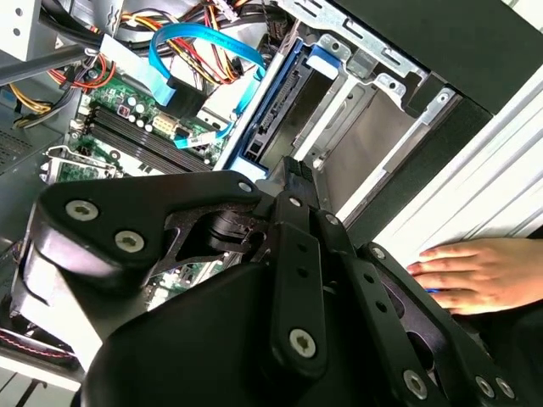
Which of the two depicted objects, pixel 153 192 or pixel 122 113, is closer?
pixel 153 192

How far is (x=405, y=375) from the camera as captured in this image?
0.068m

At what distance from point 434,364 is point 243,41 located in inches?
11.80

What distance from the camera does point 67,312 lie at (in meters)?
0.069

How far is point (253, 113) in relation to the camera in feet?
0.650

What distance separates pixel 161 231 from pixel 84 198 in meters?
0.018

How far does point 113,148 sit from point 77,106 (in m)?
0.055

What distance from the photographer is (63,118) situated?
1.177 feet

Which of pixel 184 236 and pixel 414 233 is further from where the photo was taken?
pixel 414 233

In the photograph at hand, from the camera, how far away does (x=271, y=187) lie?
0.145m

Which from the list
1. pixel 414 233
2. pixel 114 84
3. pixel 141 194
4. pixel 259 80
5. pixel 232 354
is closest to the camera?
pixel 232 354

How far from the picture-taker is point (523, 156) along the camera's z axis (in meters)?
0.354

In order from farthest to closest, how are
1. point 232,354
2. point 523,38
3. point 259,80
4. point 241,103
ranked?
1. point 241,103
2. point 259,80
3. point 523,38
4. point 232,354

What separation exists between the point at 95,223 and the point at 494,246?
45.1 cm

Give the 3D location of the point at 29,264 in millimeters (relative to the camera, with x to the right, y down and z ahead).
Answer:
(-53, 14, 72)

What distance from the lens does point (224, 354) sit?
6.3 cm

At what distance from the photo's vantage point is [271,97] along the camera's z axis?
7.50 inches

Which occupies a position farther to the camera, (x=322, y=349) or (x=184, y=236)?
(x=184, y=236)

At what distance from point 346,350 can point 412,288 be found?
0.141ft

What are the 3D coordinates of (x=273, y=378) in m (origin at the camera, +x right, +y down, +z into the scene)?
(0.001, 0.032, 0.060)

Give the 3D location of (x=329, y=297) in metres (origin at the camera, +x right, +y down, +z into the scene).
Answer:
(0.016, 0.026, 0.092)

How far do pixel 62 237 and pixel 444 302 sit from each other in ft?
1.400

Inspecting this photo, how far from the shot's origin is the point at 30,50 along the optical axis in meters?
0.175
